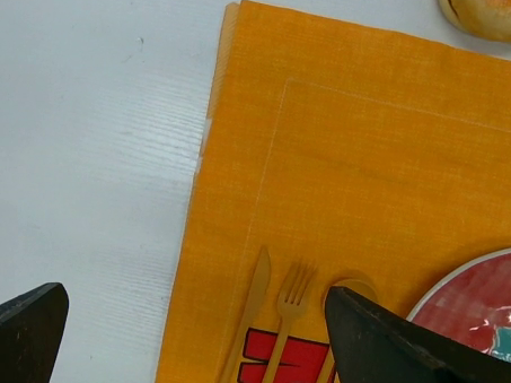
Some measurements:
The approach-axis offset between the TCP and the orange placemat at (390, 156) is 176 millimetres.
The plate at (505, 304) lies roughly 286 millimetres from the fingertips.
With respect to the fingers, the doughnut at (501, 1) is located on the right.
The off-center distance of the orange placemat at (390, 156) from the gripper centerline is 138 millimetres right.
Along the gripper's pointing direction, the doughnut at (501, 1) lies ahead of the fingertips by 208 millimetres.
